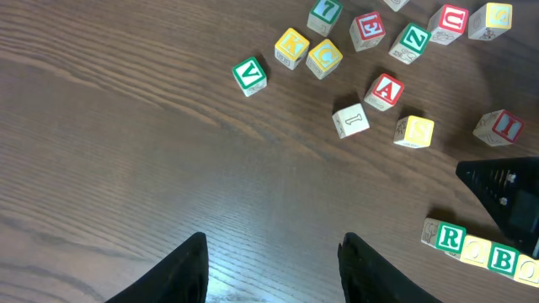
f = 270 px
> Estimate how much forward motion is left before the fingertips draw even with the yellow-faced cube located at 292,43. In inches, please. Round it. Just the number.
11
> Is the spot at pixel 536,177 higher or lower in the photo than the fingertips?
higher
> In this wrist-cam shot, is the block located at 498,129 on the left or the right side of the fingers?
right
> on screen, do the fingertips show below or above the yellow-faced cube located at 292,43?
below
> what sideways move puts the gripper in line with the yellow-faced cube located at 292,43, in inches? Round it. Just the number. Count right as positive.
1
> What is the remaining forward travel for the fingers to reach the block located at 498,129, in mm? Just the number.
217
